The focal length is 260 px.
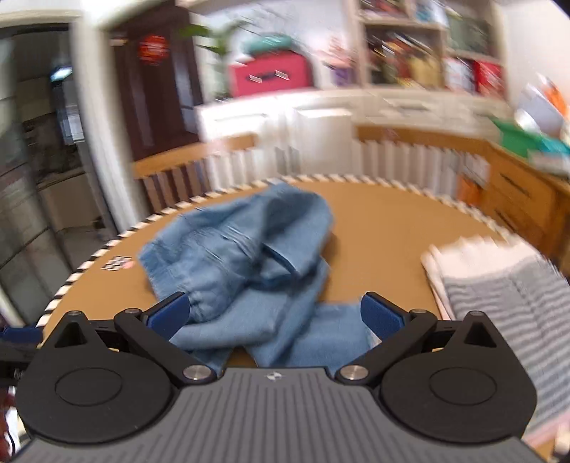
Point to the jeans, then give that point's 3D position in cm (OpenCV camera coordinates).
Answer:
[249,271], at (-3.5, 4.9, 35.1)

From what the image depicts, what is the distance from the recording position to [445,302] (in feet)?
0.934

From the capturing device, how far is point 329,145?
4.174 feet

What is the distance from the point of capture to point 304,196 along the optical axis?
432 mm

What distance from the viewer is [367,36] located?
1.042 m

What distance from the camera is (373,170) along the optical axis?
4.223 feet

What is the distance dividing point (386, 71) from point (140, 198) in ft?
7.027

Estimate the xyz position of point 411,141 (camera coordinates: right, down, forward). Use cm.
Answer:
(44.5, -30.5, 75.8)

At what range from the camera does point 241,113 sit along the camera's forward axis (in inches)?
49.47

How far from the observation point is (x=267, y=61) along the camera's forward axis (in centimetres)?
113.0

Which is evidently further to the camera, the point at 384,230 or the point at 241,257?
the point at 384,230

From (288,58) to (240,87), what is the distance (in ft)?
0.956

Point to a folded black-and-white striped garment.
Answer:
(506, 296)

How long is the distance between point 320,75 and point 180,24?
1.168 meters

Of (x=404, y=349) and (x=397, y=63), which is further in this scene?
(x=397, y=63)

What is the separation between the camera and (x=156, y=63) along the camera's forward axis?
157.4 cm

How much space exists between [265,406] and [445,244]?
0.490m

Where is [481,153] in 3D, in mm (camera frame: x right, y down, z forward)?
(590, -233, 571)

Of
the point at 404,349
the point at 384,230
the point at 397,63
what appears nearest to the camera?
the point at 404,349
